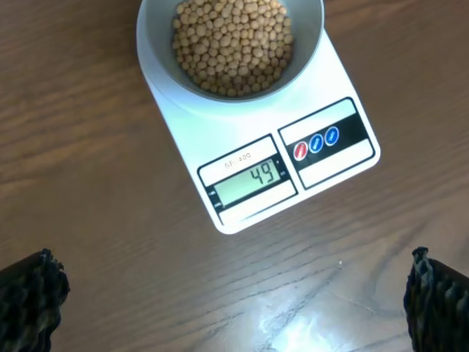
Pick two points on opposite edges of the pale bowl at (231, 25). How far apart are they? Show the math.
True span ≈ 11.9 cm
Opposite edges: (146, 24), (323, 24)
Span in pixels = 323 − 146 = 177 px
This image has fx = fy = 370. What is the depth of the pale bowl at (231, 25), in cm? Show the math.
Distance from the camera = focal length × true span ÷ span in pixels = 370 × 11.9 ÷ 177 = 24.9 cm
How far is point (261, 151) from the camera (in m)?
0.298
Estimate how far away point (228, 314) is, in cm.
30.9
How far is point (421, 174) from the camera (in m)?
0.320
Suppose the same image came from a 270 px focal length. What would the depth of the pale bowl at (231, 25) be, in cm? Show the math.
Distance from the camera = focal length × true span ÷ span in pixels = 270 × 11.9 ÷ 177 = 18.2 cm
